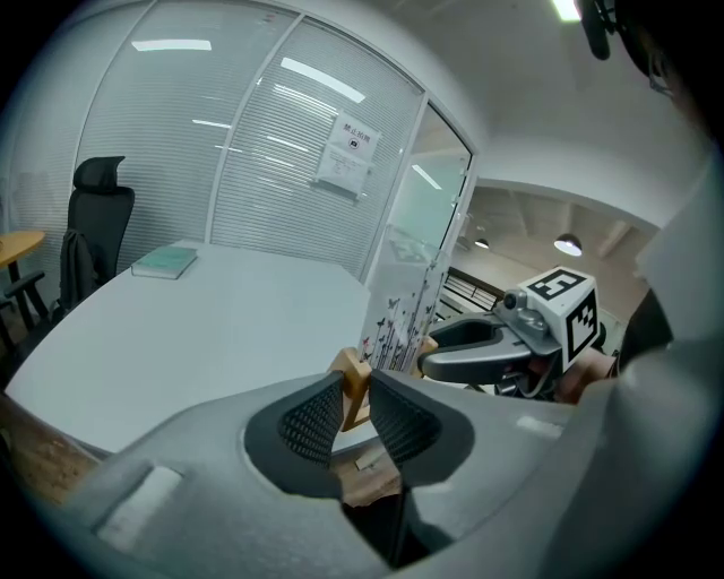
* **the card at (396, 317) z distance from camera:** 119 millimetres
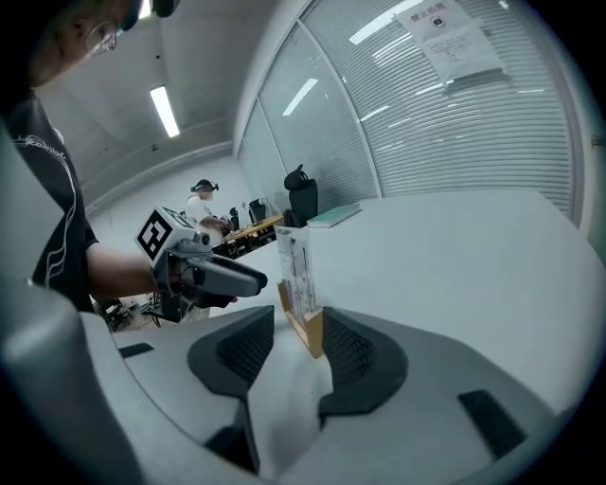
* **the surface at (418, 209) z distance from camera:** 429 millimetres
